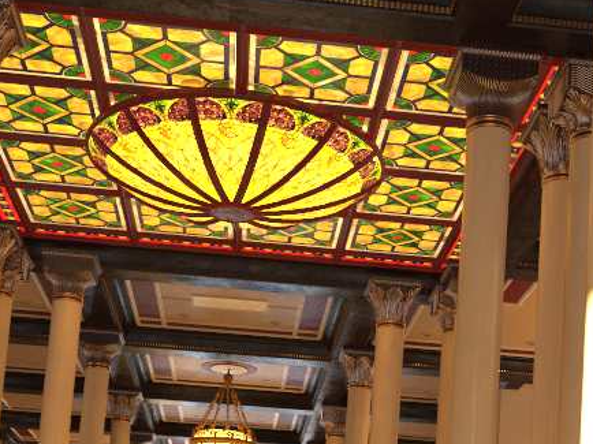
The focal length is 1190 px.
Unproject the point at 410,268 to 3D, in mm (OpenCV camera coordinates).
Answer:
(1429, 577, 15141)

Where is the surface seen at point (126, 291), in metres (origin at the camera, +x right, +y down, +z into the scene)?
(-2.38, 0.98, 17.01)

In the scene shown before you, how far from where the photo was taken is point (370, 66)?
415 inches

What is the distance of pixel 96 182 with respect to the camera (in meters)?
13.4

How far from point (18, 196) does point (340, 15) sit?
588cm

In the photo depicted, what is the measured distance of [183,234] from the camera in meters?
14.7

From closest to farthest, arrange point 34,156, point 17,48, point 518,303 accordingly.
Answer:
point 17,48, point 34,156, point 518,303

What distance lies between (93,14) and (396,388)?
249 inches

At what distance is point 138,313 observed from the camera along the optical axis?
59.3ft

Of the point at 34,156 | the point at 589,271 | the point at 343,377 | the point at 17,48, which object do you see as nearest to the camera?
the point at 589,271

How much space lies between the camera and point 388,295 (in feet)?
48.3

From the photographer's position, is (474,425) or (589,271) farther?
(474,425)

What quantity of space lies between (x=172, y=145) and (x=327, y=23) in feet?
8.50

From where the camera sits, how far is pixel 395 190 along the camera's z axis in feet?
42.5

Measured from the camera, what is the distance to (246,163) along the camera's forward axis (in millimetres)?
11495

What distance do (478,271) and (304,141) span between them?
9.52 feet

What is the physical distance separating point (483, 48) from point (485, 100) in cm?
37

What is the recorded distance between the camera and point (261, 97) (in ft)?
36.2

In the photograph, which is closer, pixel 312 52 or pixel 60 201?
pixel 312 52

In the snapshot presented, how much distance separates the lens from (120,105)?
11391 millimetres

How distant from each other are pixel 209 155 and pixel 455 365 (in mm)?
3646

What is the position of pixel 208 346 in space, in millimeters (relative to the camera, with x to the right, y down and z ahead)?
(-1371, 1923, 18743)

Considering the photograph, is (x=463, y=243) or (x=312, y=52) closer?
(x=463, y=243)
